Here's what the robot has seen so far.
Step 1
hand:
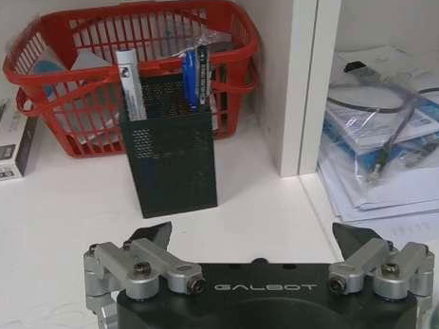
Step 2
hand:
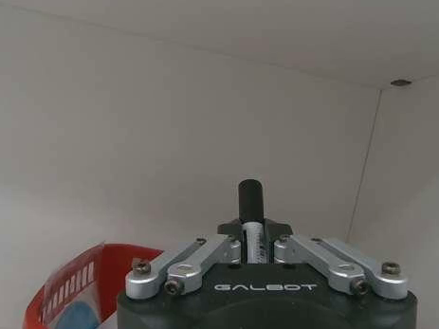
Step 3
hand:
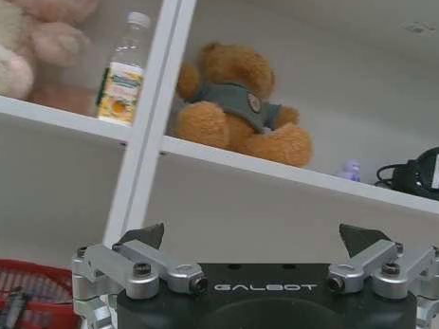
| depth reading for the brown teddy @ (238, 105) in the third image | 573 mm |
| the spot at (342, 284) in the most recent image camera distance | 124 mm |
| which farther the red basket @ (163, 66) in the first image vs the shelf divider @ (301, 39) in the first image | The red basket |
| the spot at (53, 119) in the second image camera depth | 375 mm |
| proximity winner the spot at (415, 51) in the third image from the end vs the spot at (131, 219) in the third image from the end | The spot at (131, 219) in the third image from the end |
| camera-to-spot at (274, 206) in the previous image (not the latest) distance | 386 mm |
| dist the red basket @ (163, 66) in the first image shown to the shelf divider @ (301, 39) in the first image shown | 126 mm |
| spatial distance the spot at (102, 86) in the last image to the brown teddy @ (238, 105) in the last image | 200 mm |
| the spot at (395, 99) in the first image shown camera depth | 415 mm |
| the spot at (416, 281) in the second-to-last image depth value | 259 mm |
